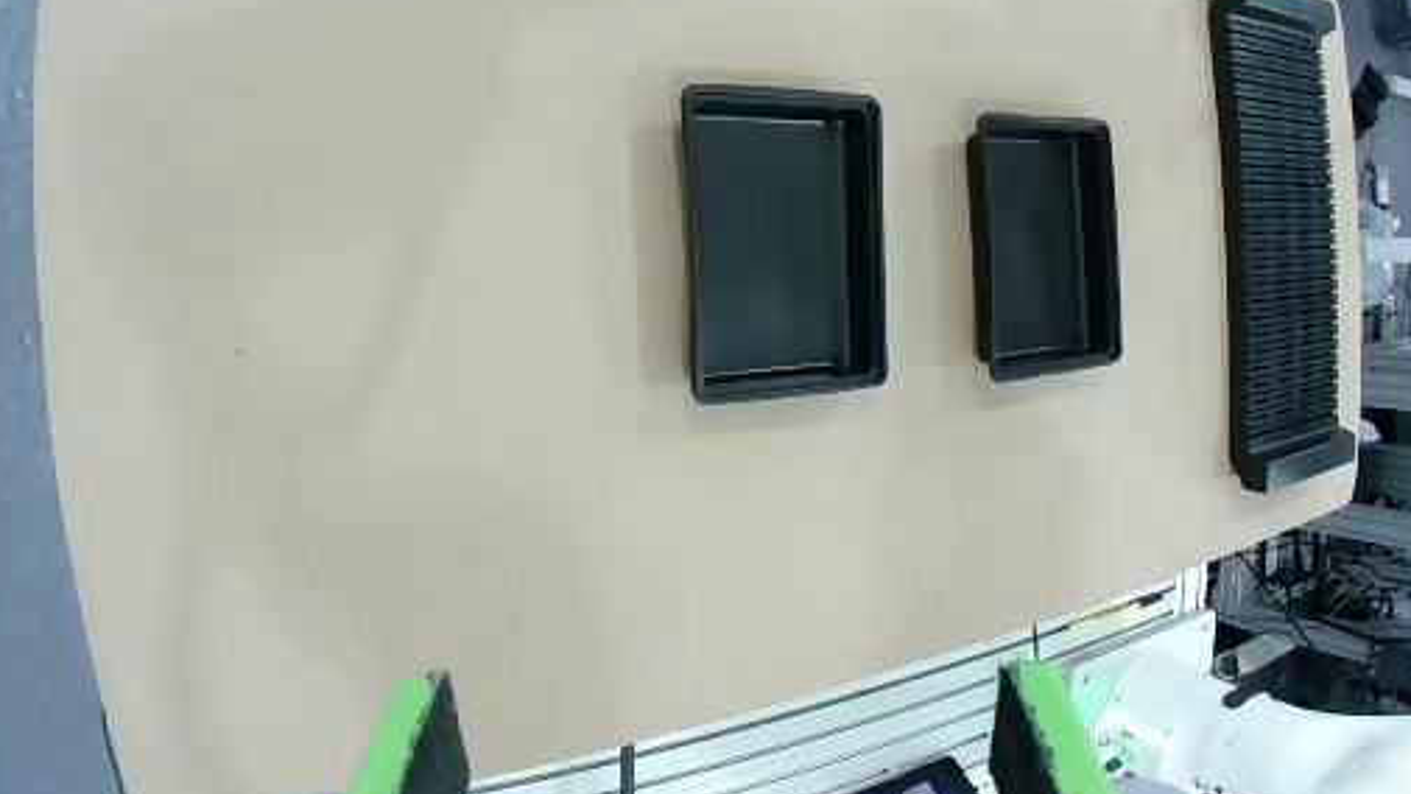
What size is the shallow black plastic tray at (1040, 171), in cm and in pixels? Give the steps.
Physical size ≈ 18.8 cm
Edges: (1037, 118), (1051, 369)
Size in the image = √((1051 − 1037)² + (369 − 118)²) = 251 px
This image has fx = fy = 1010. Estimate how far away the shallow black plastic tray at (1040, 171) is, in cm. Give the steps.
Depth = focal length × physical size / size in the image = 1010 × 18.8 / 251 = 75.6 cm
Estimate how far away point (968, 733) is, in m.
0.93
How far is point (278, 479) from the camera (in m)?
0.51
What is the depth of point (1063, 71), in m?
0.74
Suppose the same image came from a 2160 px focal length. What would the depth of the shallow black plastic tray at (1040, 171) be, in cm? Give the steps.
Depth = focal length × physical size / size in the image = 2160 × 18.8 / 251 = 161.8 cm
